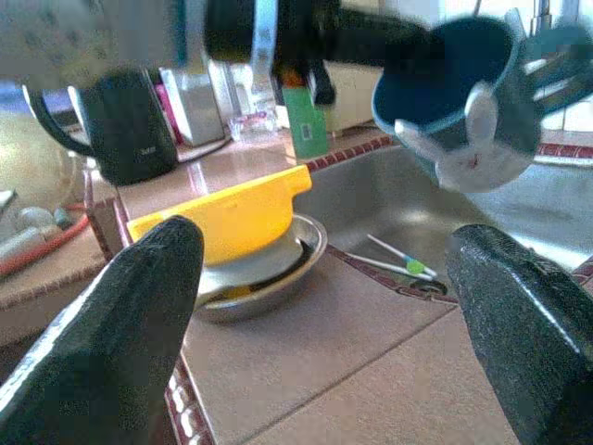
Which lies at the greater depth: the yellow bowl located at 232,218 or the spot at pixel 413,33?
The yellow bowl located at 232,218.

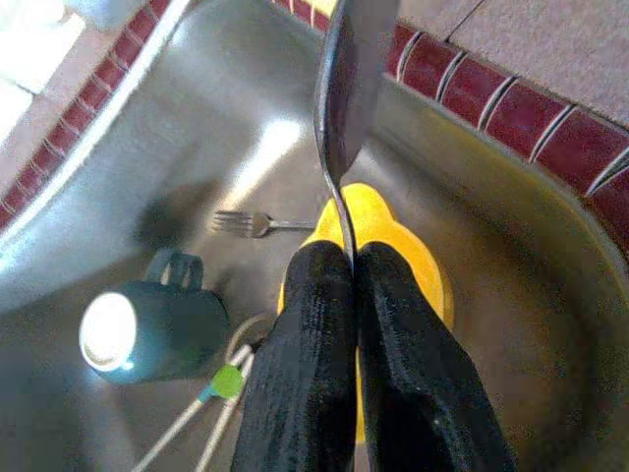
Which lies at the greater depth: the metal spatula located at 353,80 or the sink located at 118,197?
The sink.

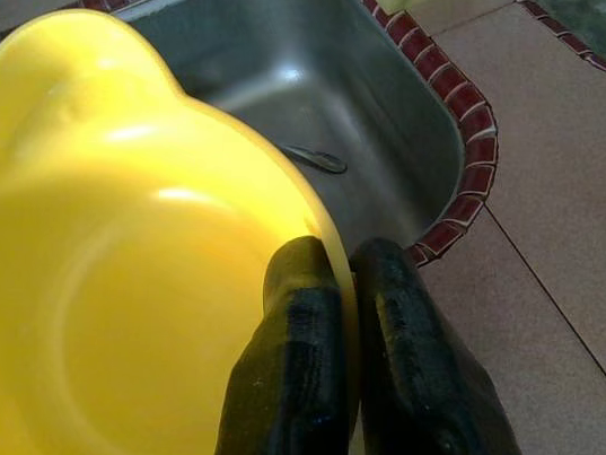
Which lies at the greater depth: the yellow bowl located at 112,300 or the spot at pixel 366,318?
The yellow bowl located at 112,300.

